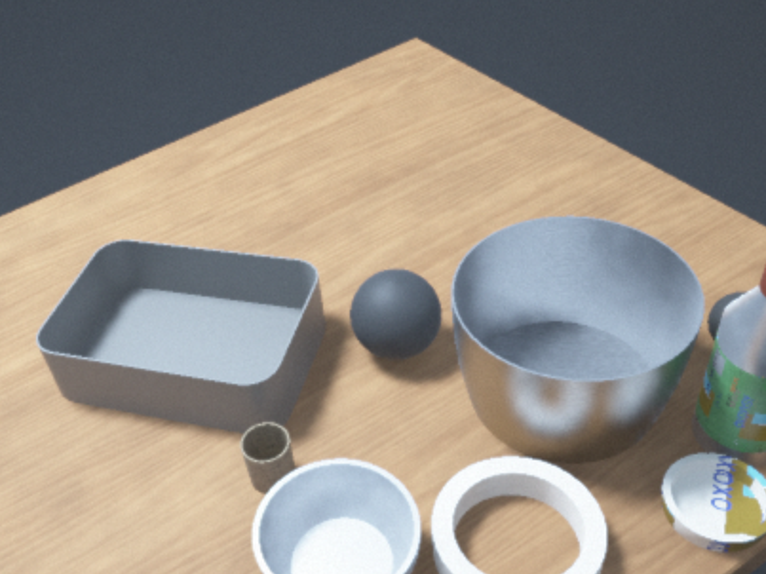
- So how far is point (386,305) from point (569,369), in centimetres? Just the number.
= 13.8
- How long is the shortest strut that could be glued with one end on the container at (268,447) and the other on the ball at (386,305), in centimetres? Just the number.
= 9.5
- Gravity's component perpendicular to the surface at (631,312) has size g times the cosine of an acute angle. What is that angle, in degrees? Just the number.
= 80
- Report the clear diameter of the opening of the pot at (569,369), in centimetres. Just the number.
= 14.8
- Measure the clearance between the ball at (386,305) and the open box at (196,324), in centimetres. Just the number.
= 2.6
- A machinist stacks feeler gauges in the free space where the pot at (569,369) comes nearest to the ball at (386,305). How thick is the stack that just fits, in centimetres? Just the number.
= 1.9
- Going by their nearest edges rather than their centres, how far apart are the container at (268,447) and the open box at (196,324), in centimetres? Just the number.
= 2.0
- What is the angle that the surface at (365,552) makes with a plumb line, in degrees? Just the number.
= 90
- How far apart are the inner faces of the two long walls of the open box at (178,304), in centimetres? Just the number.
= 12.6
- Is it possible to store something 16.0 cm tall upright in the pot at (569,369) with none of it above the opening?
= no
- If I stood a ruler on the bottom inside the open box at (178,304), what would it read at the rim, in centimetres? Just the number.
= 5.2
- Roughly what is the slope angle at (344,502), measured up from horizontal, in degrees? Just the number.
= 56
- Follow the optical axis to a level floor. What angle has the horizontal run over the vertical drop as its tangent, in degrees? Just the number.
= 48
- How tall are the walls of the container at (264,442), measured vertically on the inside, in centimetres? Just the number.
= 3.4
